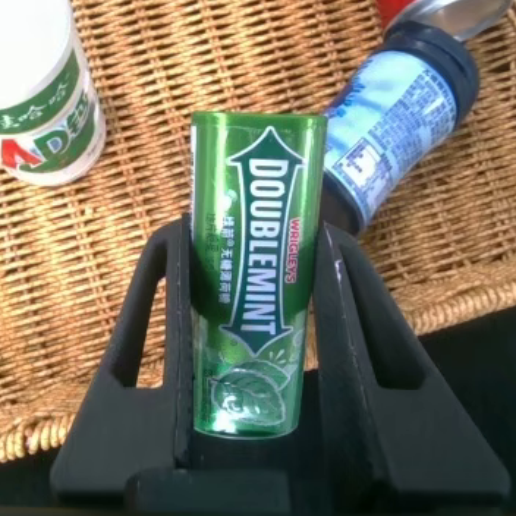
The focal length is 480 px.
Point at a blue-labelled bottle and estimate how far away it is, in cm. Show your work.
Position in the image: (403, 101)
Edge pixels: (343, 92), (423, 155)
Span in the image = √((423 - 343)² + (155 - 92)²) = 102 px
Physical span ≈ 4.1 cm
Depth = focal length · physical span / span in the image = 480 · 4.1 / 102 = 19.3 cm
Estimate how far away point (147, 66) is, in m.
0.232
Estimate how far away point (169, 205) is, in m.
0.228
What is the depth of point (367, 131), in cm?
18.3
